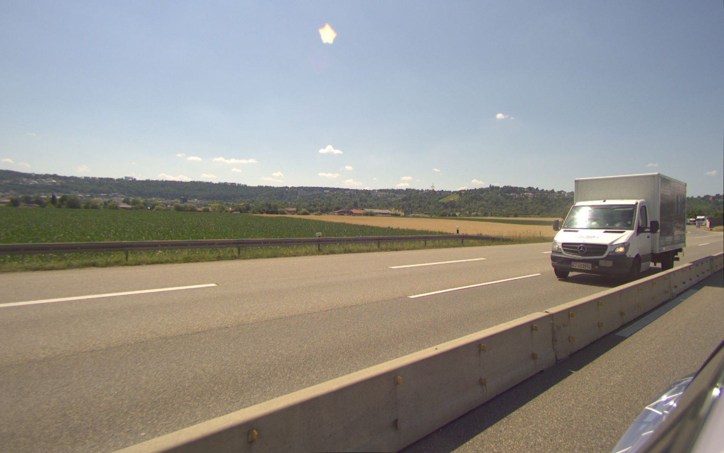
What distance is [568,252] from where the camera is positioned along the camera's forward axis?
34.0ft

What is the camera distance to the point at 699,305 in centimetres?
707

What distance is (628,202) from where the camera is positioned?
10.5m

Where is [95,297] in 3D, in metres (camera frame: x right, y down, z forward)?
(-5.00, 1.39, 7.15)

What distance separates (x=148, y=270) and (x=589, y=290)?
1173cm

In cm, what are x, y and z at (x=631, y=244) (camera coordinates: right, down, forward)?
(692, 54, 943)

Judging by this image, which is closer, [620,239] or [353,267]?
[620,239]

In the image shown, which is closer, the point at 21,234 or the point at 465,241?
the point at 465,241

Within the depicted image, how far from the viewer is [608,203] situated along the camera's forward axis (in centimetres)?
1081

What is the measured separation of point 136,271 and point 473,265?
1094 centimetres

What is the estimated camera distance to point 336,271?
37.3 feet

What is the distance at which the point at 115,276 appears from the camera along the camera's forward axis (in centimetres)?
992

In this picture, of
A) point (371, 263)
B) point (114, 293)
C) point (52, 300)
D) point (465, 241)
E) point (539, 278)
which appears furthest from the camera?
point (465, 241)

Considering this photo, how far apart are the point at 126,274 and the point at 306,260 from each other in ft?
19.9

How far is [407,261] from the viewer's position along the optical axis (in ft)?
47.8

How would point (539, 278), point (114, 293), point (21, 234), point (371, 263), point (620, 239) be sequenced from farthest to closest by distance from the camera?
1. point (21, 234)
2. point (371, 263)
3. point (539, 278)
4. point (620, 239)
5. point (114, 293)

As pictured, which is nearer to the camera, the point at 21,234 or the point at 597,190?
the point at 597,190

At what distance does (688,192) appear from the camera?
13.0 m

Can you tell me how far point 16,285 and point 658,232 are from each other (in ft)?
54.2

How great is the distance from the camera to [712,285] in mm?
9377

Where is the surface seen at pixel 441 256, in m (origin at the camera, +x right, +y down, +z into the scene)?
(3.78, 1.48, 16.77)

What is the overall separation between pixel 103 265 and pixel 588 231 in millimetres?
14613

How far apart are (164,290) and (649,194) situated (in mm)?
13167
